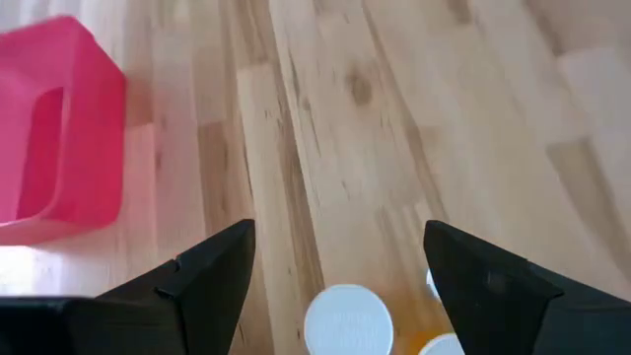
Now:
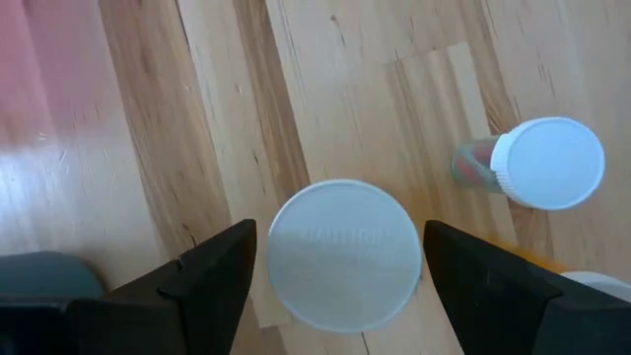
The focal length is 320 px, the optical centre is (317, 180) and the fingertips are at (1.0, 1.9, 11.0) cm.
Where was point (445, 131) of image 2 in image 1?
[415, 257]
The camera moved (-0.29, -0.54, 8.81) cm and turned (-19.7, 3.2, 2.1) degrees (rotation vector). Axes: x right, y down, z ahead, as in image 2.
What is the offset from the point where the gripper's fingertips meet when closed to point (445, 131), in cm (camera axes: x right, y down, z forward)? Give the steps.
Same point in image 1: (415, 257)
Lens distortion: small
Without the rotation = (415, 257) rotated by (19.7, -3.2, -2.1) degrees = (395, 142)
Disparity in x = 395 − 445 = -50 px
Pixels from centre = 395 − 317 = 78 px
Depth = (focal length × move right − pixels from centre × move ahead) / disparity = (320 × (-0.29) − 78 × 8.81) / (-50) = (-92.8 − 687.18) / (-50) = -779.98 / (-50) = 15.6 cm
Right of the camera = (x − centre x) × depth / focal length = (445 − 317) × 15.6 / 320 = 6.2 cm
Down from the camera = (y − centre y) × depth / focal length = (131 − 180) × 15.6 / 320 = -2.4 cm
Offset = (right, down, depth) − fingertips = (6.2, -2.4, 15.6) − (1.0, 1.9, 11.0) = (5.2, -4.3, 4.6) cm
Between the fingers? no
